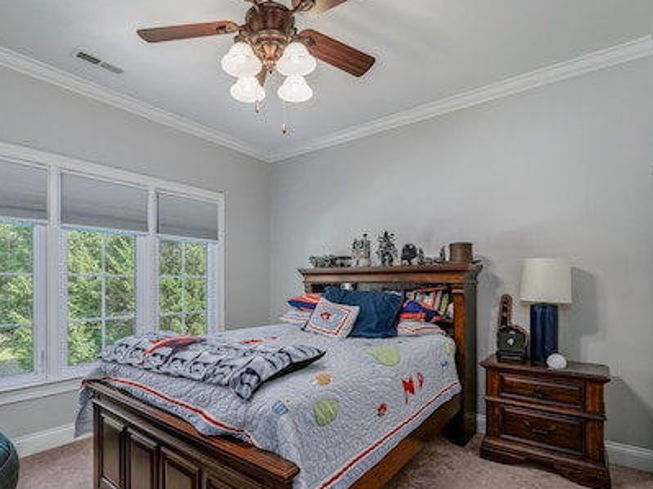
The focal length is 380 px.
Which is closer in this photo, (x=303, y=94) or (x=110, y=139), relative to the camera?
(x=303, y=94)

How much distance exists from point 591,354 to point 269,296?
10.3 ft

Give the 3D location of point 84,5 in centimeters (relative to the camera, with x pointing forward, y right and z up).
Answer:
(219, -138, 133)

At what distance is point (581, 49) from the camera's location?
2.87 metres

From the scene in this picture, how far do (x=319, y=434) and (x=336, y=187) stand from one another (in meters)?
3.10

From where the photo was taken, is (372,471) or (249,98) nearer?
(372,471)

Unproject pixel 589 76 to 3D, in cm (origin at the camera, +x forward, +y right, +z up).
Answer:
(300, 181, 115)

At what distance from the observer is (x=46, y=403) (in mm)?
2608

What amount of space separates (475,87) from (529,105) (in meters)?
0.43

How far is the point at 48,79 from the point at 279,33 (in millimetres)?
2109

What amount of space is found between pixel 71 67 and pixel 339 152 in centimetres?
246

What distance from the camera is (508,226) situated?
10.5 ft

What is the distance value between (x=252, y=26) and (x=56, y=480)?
111 inches

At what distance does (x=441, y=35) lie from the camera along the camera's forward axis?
263 cm

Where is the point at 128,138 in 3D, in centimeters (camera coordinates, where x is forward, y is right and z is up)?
(330, -174, 90)

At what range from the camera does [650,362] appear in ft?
8.59

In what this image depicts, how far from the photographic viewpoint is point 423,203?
11.9 ft

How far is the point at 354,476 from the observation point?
150 centimetres

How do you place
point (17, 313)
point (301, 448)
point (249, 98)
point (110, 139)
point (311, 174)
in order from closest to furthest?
point (301, 448), point (249, 98), point (17, 313), point (110, 139), point (311, 174)

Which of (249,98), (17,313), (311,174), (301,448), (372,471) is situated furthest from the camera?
(311,174)

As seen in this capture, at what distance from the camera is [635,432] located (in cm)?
262

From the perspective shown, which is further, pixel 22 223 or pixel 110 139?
pixel 110 139

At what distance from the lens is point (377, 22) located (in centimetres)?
246
